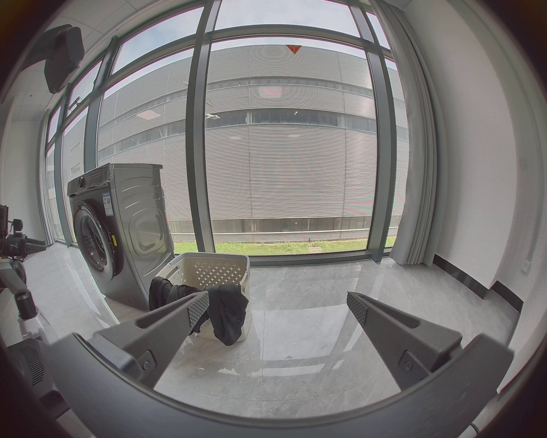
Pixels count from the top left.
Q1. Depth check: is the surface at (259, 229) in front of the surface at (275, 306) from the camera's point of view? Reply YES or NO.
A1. NO

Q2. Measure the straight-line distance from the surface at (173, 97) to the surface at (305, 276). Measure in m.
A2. 1.808

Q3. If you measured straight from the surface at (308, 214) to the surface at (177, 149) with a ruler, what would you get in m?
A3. 1.189

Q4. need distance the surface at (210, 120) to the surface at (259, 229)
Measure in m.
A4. 0.950

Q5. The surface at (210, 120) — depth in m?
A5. 0.949

